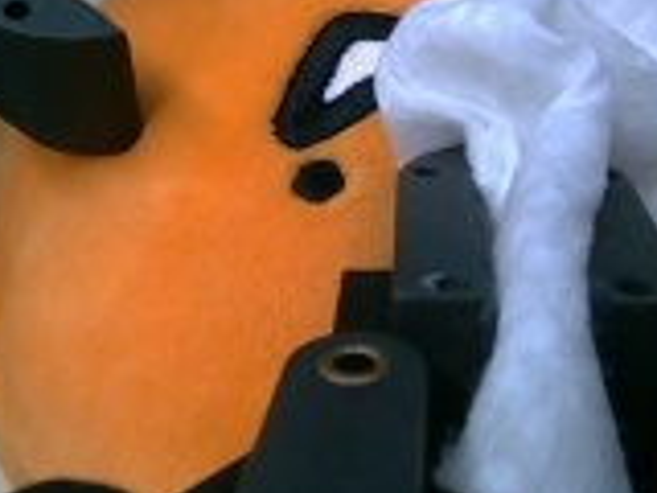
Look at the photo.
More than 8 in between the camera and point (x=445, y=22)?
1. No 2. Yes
1
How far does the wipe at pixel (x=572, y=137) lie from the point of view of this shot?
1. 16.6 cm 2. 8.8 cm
2
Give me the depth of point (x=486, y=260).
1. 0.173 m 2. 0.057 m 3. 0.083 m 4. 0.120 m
3
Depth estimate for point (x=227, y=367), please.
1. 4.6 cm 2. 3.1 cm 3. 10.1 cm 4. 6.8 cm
3
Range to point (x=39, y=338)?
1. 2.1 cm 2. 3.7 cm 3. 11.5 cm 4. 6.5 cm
3
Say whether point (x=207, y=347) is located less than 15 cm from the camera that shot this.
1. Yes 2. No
1
